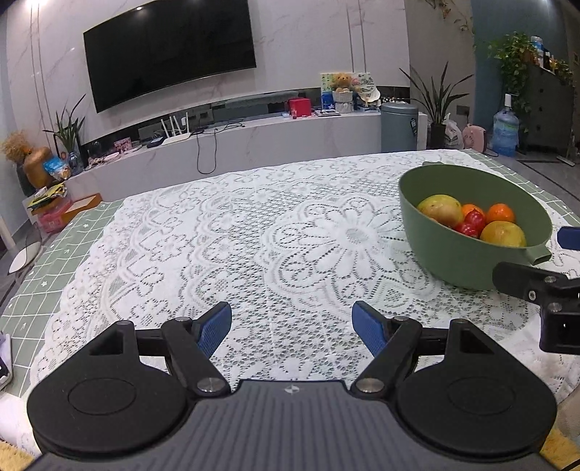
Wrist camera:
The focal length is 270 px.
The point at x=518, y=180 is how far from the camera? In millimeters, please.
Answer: 462 mm.
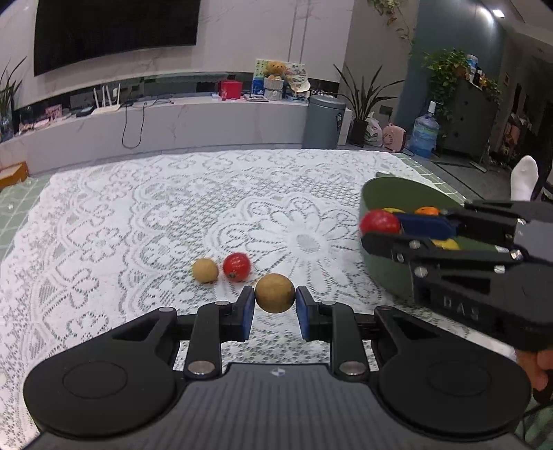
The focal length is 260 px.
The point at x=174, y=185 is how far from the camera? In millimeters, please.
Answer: 410 mm.
